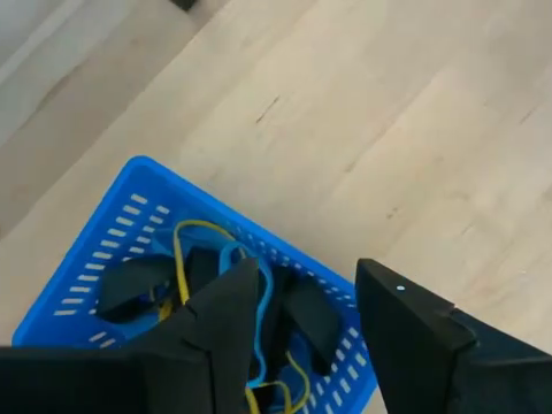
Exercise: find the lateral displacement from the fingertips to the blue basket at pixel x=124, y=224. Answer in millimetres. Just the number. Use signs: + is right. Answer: -89
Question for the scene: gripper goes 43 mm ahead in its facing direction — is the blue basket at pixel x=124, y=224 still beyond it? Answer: yes
